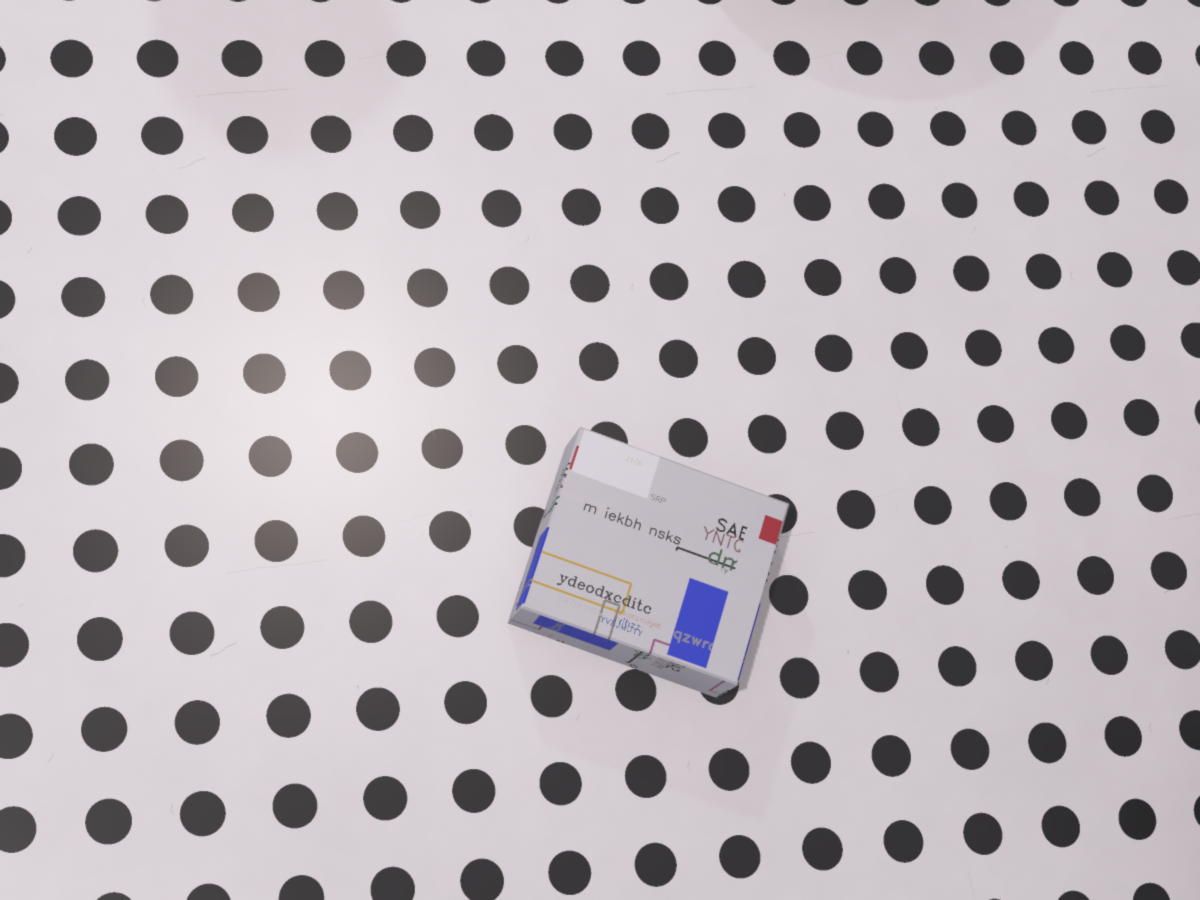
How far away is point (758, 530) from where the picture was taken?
788mm

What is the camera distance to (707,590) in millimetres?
777

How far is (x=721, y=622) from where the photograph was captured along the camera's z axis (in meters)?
0.775

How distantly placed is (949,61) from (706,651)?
0.940 feet

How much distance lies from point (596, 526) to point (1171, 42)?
13.86 inches

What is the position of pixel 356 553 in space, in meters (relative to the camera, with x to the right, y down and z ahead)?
(-0.089, 0.038, 0.781)

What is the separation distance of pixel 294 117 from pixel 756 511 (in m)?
0.233

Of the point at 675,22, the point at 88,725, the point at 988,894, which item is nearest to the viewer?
the point at 88,725

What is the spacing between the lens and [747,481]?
0.823 metres

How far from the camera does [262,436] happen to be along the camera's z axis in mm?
786

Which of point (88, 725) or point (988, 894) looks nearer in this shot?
point (88, 725)

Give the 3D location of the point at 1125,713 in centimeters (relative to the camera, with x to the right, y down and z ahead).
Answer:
(20.4, 10.2, 83.1)

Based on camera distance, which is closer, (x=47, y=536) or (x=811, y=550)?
(x=47, y=536)

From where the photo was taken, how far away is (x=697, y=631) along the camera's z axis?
0.772 m

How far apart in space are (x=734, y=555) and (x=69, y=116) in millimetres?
297

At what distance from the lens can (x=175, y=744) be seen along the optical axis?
0.748 m

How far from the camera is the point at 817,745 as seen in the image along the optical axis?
0.800 meters
